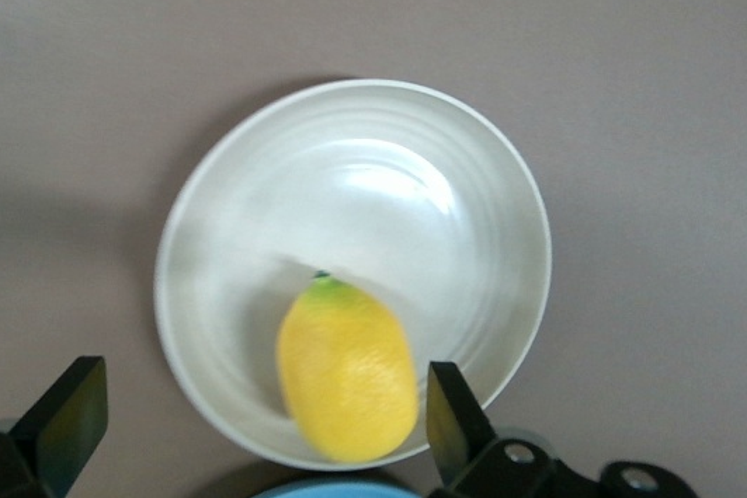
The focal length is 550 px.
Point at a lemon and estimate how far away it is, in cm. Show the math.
Location: (343, 350)
Opposite edges: (333, 277), (359, 462)
Size in the image = √((359 − 333)² + (462 − 277)²) = 187 px
Actual size ≈ 8.3 cm
Distance from the camera = focal length × actual size ÷ size in the image = 550 × 8.3 ÷ 187 = 24.4 cm
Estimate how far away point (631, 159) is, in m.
0.31
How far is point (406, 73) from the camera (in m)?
0.28
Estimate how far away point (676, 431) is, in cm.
35.0
